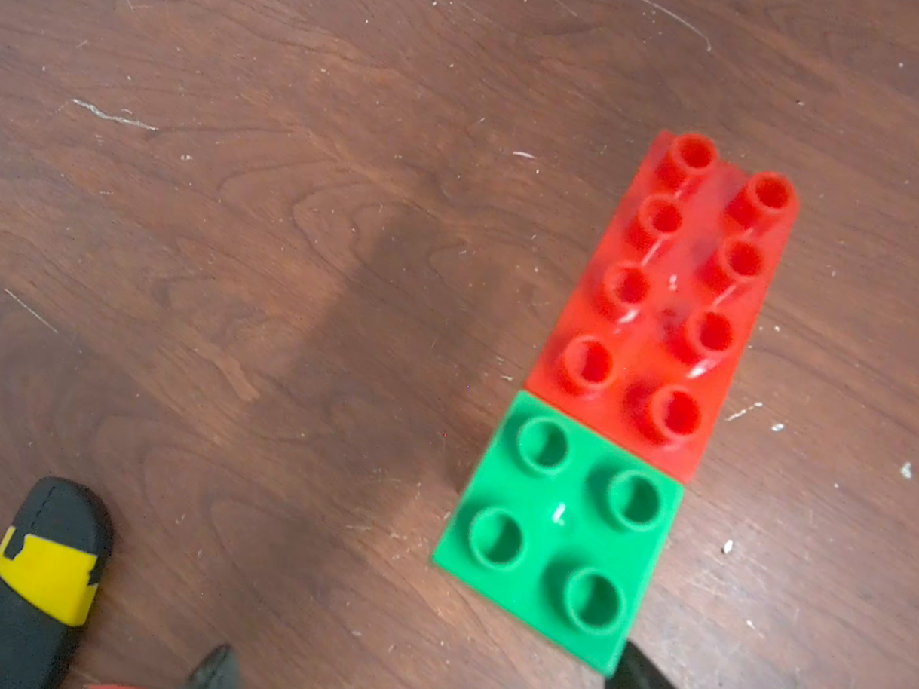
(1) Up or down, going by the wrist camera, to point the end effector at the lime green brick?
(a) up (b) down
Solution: a
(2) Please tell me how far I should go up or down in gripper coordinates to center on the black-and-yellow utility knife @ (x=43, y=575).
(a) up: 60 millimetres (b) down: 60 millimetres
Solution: b
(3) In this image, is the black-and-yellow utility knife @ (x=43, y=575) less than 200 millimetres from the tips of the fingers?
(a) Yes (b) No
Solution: a
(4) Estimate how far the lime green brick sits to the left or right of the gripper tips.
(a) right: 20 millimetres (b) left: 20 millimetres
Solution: a
